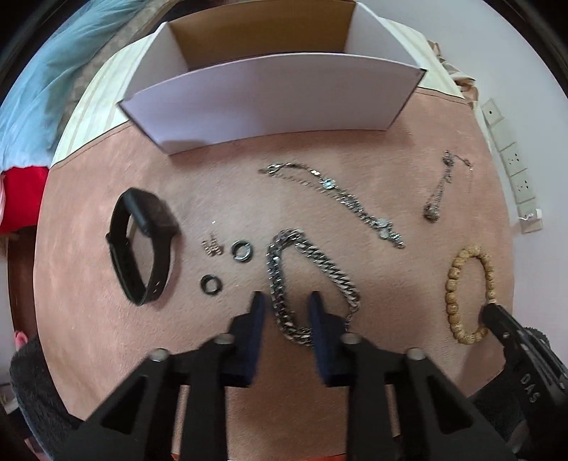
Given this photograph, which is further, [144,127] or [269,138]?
[269,138]

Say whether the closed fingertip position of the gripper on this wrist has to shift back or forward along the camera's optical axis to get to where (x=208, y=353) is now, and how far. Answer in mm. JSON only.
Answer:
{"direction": "back", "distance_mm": 62}

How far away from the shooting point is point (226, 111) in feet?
0.369

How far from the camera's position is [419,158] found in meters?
0.145

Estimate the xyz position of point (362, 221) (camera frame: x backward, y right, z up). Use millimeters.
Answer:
(-137, 51, 13)

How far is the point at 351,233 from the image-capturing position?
136 mm

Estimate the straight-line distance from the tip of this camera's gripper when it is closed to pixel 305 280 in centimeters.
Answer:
1.7

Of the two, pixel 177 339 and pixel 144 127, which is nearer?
pixel 144 127

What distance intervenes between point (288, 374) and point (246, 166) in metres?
0.143

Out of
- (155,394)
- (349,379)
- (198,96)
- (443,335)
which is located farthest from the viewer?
(443,335)

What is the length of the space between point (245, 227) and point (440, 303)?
0.151 meters

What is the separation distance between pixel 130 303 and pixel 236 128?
14.9 centimetres

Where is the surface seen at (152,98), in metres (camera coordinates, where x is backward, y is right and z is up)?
(-0.083, -0.072, 0.078)

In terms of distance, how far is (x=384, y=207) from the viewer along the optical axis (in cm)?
13.9

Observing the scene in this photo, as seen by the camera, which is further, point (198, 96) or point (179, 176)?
point (179, 176)

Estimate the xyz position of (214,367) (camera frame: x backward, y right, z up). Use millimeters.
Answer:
(-62, -24, -43)

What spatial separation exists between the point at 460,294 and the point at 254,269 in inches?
6.32

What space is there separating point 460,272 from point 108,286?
284 mm

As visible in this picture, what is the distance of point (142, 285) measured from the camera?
0.130 m

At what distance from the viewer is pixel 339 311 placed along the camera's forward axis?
5.07 inches

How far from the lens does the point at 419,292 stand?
13.0 cm

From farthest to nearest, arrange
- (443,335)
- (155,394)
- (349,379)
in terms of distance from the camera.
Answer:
1. (443,335)
2. (349,379)
3. (155,394)

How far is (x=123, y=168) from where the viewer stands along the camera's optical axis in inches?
5.76

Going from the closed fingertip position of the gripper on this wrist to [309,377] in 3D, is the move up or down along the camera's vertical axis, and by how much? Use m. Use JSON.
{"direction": "down", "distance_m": 0.055}

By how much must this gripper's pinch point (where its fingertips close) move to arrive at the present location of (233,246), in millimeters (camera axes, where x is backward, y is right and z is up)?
(-3, -32, 31)

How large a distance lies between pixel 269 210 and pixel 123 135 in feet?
0.571

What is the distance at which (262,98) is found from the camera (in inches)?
4.21
